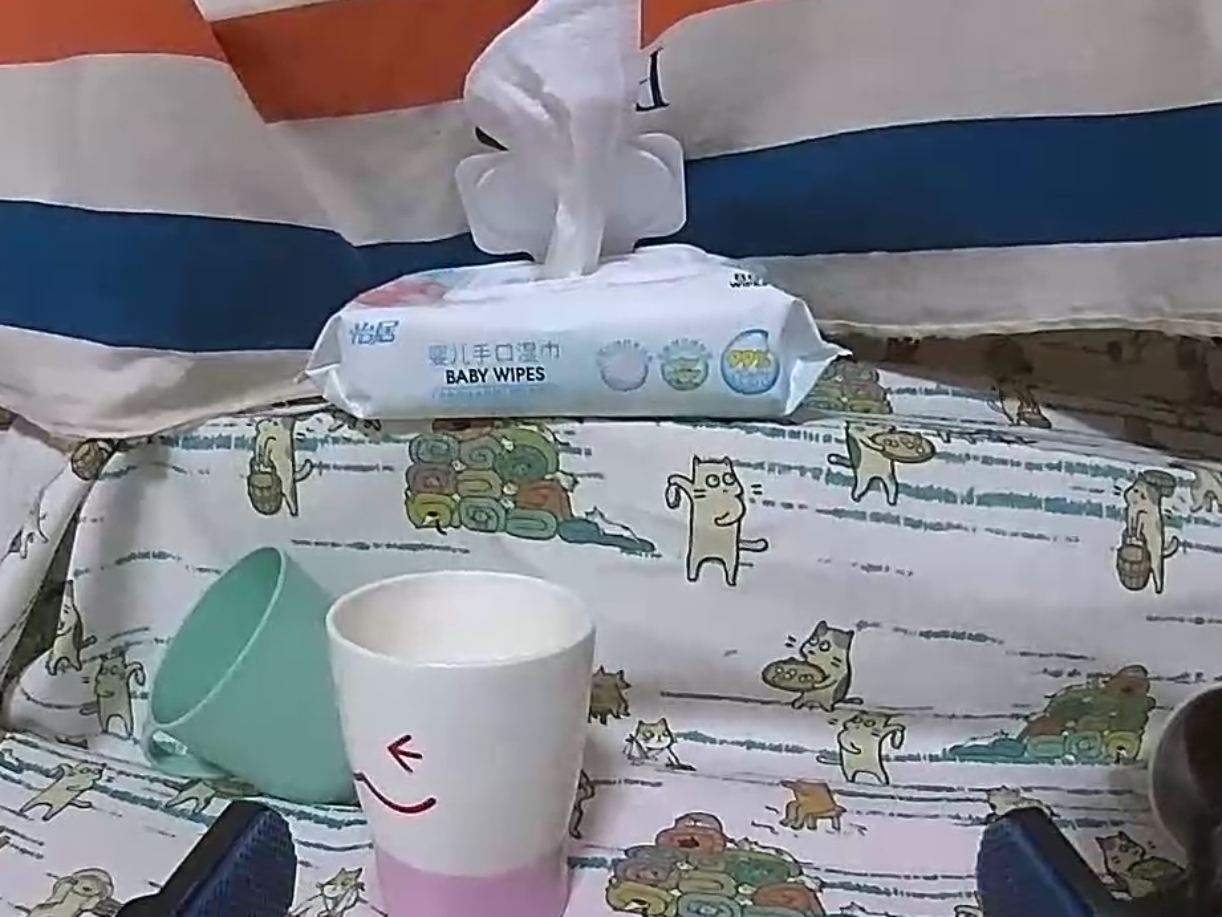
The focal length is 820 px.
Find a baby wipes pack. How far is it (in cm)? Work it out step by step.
Pixel: (668, 331)
Opposite edges: (574, 276), (575, 415)
Size in pixels = √((575 - 574)² + (415 - 276)²) = 139 px
Actual size ≈ 5.7 cm
Distance from the camera = focal length · actual size / size in pixels = 820 · 5.7 / 139 = 33.6 cm
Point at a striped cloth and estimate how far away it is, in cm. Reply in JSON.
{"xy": [1043, 7], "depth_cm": 27.7}
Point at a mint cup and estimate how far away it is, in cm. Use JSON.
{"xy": [239, 702], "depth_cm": 27.3}
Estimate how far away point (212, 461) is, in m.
0.344
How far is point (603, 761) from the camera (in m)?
0.346
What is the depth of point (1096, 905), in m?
0.079
